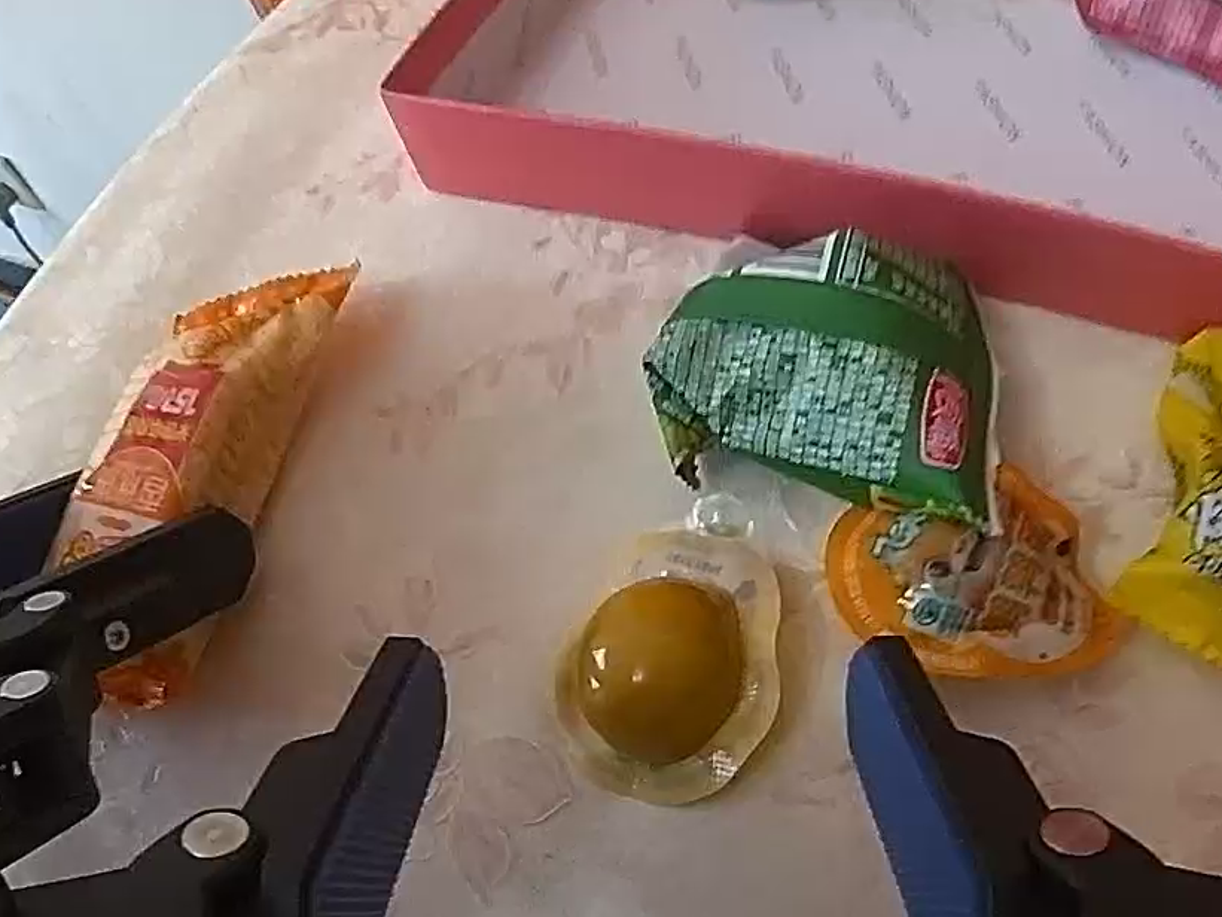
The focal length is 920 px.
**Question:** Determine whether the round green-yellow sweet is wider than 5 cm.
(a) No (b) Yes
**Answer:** (a) No

